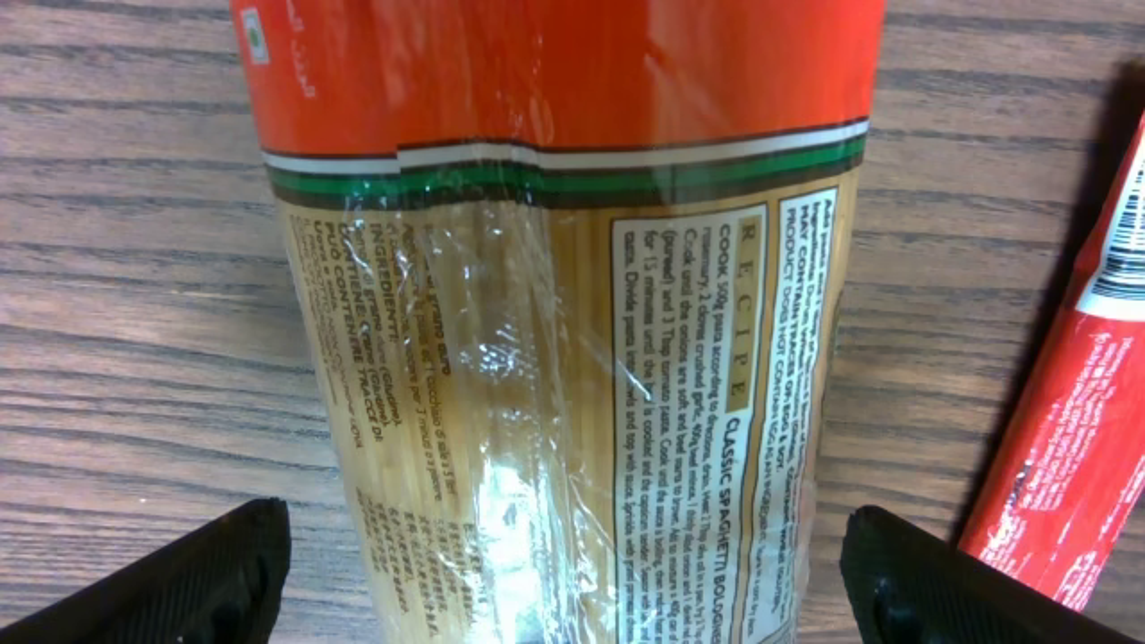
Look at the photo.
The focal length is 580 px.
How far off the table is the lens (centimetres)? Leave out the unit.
10.0
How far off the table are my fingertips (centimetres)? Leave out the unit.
2.6
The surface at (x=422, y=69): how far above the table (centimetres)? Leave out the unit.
3.5
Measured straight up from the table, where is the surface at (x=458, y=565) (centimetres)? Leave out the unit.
3.4
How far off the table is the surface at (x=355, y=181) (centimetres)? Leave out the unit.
3.3
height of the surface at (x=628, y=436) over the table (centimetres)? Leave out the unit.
3.8
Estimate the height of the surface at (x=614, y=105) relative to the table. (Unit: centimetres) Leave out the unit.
3.8
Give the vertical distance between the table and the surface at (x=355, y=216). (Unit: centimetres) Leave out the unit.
3.3
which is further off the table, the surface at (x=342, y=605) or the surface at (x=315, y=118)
surface at (x=315, y=118)
